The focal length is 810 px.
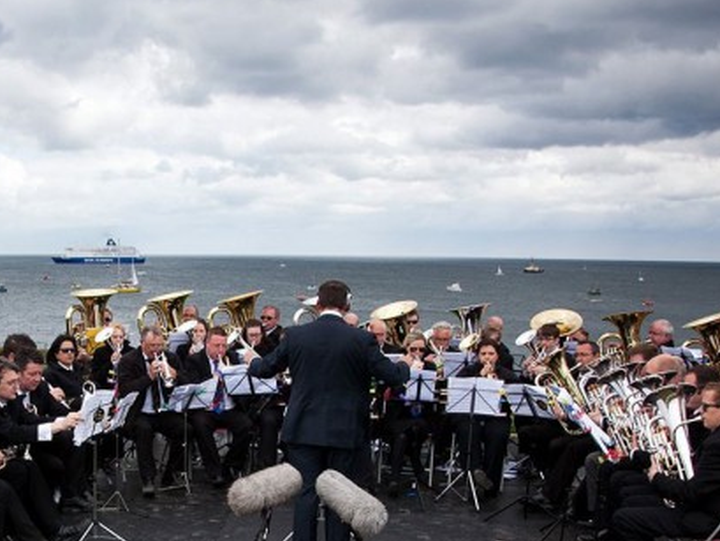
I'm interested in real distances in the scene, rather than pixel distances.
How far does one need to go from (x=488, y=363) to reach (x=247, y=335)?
136 inches

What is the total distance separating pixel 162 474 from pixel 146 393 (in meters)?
1.03

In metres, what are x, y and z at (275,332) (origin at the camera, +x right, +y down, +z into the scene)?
(-1.27, 0.93, 12.06)

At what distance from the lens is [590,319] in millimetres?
71791

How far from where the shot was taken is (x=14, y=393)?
7197mm

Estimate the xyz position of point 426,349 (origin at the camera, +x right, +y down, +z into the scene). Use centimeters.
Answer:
(85, 102, 1053)

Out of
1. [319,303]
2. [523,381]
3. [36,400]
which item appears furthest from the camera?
[523,381]

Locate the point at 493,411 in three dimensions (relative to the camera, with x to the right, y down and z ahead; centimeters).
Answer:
(142, 150, 881)

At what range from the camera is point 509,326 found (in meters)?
60.6

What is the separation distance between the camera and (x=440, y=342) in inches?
424

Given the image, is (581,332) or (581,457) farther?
(581,332)

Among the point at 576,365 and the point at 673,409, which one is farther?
the point at 576,365

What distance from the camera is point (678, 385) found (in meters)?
6.78

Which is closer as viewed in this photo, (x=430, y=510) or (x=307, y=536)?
(x=307, y=536)

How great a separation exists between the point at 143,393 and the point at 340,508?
514 cm

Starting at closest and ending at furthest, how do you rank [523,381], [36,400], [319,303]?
[319,303] < [36,400] < [523,381]

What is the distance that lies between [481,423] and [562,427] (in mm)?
917

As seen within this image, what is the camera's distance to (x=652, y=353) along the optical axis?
9262 millimetres

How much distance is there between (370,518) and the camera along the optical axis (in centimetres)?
483

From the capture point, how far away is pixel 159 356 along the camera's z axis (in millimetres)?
9255

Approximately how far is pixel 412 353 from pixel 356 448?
3533 millimetres

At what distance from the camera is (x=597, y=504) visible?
7.53 meters

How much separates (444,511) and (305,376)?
10.7 feet
